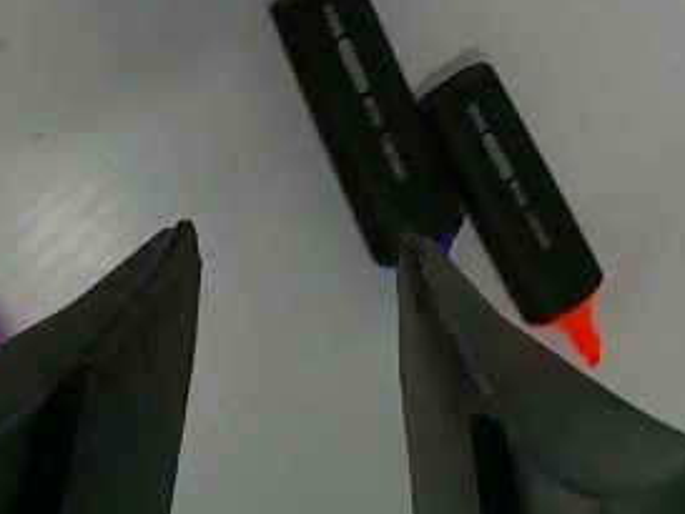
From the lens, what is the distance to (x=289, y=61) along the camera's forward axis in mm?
238

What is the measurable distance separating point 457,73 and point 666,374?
0.13m

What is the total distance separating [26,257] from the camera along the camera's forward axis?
0.24 meters

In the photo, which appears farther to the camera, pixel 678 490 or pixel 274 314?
pixel 274 314

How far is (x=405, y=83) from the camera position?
24.8 cm

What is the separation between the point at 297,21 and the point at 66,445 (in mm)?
166

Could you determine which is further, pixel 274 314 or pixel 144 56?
pixel 274 314

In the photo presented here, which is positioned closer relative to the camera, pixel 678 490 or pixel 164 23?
pixel 678 490

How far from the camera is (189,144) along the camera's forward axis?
241mm

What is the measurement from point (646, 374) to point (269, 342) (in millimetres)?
129

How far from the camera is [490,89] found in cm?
25.5

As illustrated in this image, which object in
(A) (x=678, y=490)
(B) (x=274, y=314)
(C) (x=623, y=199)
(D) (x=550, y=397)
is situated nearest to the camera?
(A) (x=678, y=490)

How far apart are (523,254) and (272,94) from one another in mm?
82

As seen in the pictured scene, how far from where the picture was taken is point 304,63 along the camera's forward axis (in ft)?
0.77

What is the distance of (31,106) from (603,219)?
0.547 feet

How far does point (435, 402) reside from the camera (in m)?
0.10

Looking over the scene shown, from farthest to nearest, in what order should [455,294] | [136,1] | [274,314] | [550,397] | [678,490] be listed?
[274,314]
[136,1]
[455,294]
[550,397]
[678,490]

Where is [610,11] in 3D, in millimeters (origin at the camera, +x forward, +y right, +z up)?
(271, 76, 69)

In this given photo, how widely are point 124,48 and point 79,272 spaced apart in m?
0.06

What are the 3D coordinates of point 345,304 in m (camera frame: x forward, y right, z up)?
(0.272, 0.001, -0.012)

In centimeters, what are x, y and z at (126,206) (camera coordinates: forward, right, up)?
(24.1, -5.3, 1.3)

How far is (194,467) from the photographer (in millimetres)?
273

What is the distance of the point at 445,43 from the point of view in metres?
0.26
